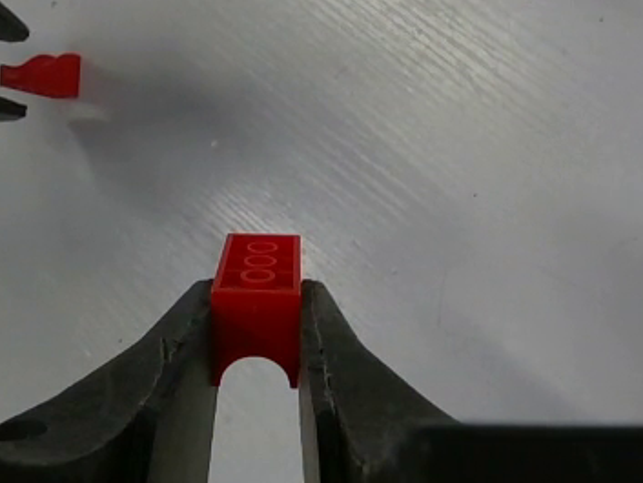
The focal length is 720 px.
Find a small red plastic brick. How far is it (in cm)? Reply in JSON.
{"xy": [259, 274], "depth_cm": 13.7}
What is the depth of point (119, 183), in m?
0.31
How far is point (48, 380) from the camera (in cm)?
32.1
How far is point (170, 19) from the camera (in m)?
0.30
